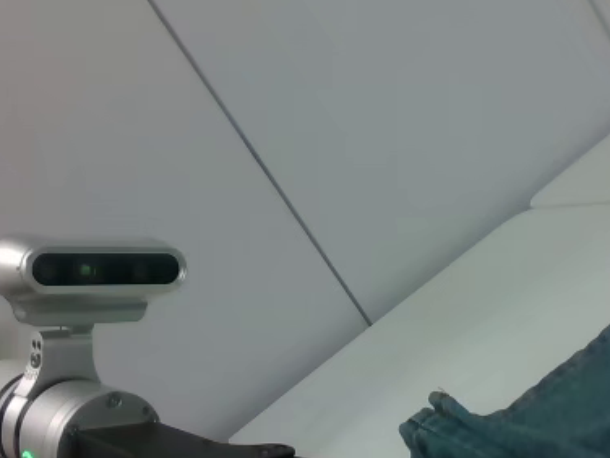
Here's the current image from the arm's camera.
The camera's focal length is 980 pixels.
(1) Estimate how far from the lens the spot at pixel <148, 135> is.
Solution: 0.884 meters
(2) How far from the camera would you say the spot at pixel <567, 356> is?
Solution: 0.650 meters
(3) What distance is the spot at pixel <36, 28> from the camera at?
Solution: 0.844 meters
(4) If I drew a straight line from the spot at pixel <567, 356> to the spot at pixel <249, 252>, how long would it be?
Solution: 0.365 meters
(5) Tell me if the spot at pixel <506, 338> is farther away than the spot at pixel <163, 82>. Return a boolean.
Solution: false
(6) What distance is the spot at pixel <249, 252> from the camera at?
Solution: 0.927 meters
(7) Estimate how far the spot at pixel <36, 28> lies from the spot at pixel <506, 338> in the physical scene.
Solution: 0.464 meters
